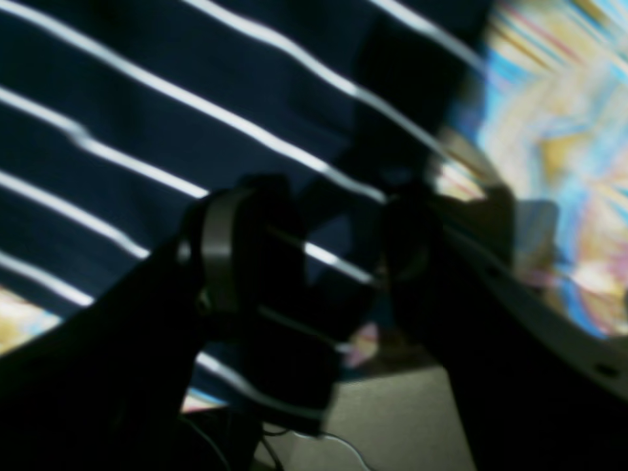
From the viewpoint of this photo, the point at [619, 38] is 10.7 cm away.
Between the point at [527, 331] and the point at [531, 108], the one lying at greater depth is the point at [531, 108].
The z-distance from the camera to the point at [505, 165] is 11.5 cm.
